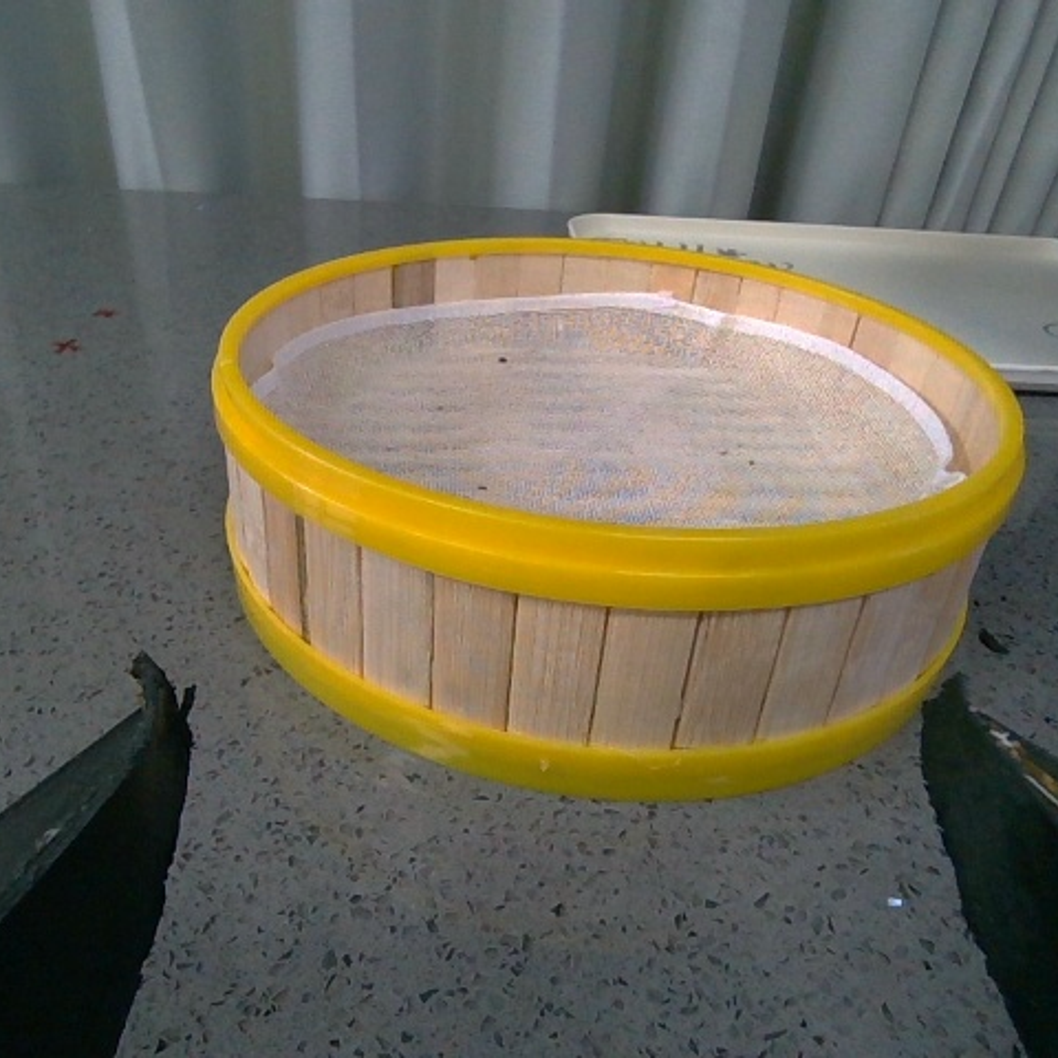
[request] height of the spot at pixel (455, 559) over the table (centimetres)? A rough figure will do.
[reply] It's 6 cm up.
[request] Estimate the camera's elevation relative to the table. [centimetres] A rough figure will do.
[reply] The camera is at 15 cm.
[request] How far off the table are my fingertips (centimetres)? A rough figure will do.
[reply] The tips are 8 cm up.
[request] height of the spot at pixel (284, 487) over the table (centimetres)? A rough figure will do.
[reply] It's 6 cm up.
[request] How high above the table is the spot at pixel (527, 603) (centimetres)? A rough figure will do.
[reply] It's 5 cm up.
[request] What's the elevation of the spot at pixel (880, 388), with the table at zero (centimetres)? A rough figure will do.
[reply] Its height is 5 cm.
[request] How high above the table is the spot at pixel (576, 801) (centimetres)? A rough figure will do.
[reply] Its height is 0 cm.
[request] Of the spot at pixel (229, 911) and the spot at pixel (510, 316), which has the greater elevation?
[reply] It's the spot at pixel (510, 316).
